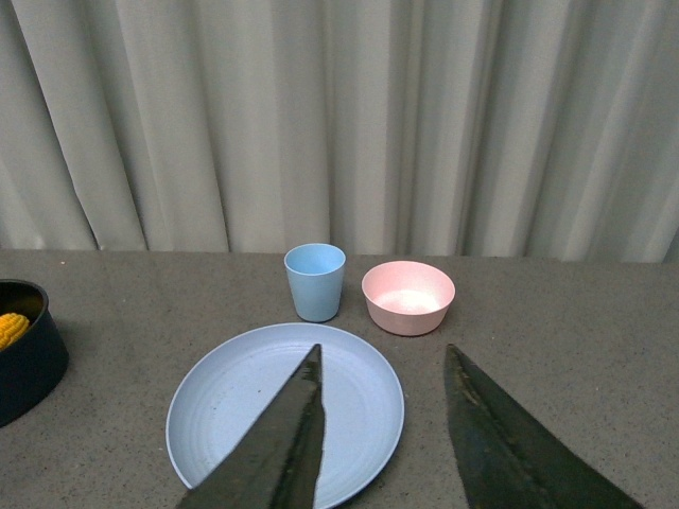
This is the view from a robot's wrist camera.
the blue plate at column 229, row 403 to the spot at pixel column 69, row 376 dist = 20.3 centimetres
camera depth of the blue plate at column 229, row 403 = 43.8 centimetres
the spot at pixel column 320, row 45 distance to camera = 56.5 centimetres
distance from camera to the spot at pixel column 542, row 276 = 65.6 centimetres
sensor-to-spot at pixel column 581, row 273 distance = 66.1 centimetres
